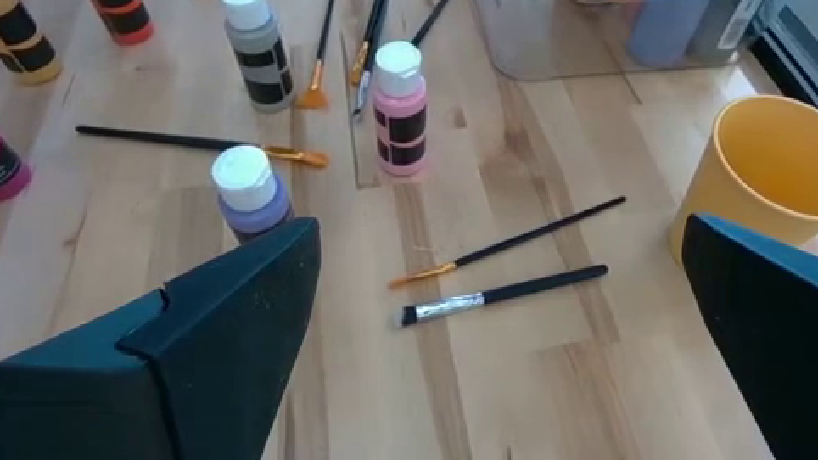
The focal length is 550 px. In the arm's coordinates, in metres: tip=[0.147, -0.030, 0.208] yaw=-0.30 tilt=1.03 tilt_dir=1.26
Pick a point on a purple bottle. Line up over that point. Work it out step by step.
Purple bottle: pixel (253, 197)
Going straight down, the gripper lands at: (475, 454)
Gap right in the image ≈ -0.110 m
Gap up in the image ≈ 0.095 m
Image right, in the arm's axes = (cos(yaw), sin(yaw)) = (cos(-0.30), sin(-0.30)) = (0.955, -0.296)
Image up, in the arm's axes = (-sin(yaw), cos(yaw)) = (0.296, 0.955)
Move = gap right · image right + gap up · image up = -0.110 · (0.955, -0.296) + 0.095 · (0.296, 0.955) = (-0.077, 0.123) m
Goal = tip + move = (0.147, -0.030) + (-0.077, 0.123) = (0.070, 0.093) m
Length of the move = √((-0.077)² + 0.123²) = 0.145 m
Already lined up (within 0.02 m)? 0.145 ≥ 0.02, so no
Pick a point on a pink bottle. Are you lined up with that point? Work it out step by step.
Pink bottle: pixel (401, 100)
Going straight down, the gripper lands at: (475, 454)
Gap right in the image ≈ -0.045 m
Gap up in the image ≈ 0.175 m
Image right, in the arm's axes = (cos(yaw), sin(yaw)) = (cos(-0.30), sin(-0.30)) = (0.955, -0.296)
Image up, in the arm's axes = (-sin(yaw), cos(yaw)) = (0.296, 0.955)
Move = gap right · image right + gap up · image up = -0.045 · (0.955, -0.296) + 0.175 · (0.296, 0.955) = (0.009, 0.180) m
Goal = tip + move = (0.147, -0.030) + (0.009, 0.180) = (0.156, 0.150) m
Length of the move = √(0.009² + 0.180²) = 0.180 m
Lined up (within 0.02 m)? 0.180 ≥ 0.02, so no
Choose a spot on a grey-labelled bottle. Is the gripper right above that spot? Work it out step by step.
Grey-labelled bottle: pixel (253, 34)
Going straight down, the gripper lands at: (475, 454)
Gap right in the image ≈ -0.146 m
Gap up in the image ≈ 0.231 m
Image right, in the arm's axes = (cos(yaw), sin(yaw)) = (cos(-0.30), sin(-0.30)) = (0.955, -0.296)
Image up, in the arm's axes = (-sin(yaw), cos(yaw)) = (0.296, 0.955)
Move = gap right · image right + gap up · image up = -0.146 · (0.955, -0.296) + 0.231 · (0.296, 0.955) = (-0.071, 0.264) m
Goal = tip + move = (0.147, -0.030) + (-0.071, 0.264) = (0.076, 0.234) m
Length of the move = √((-0.071)² + 0.264²) = 0.273 m
Lined up (within 0.02 m)? 0.273 ≥ 0.02, so no
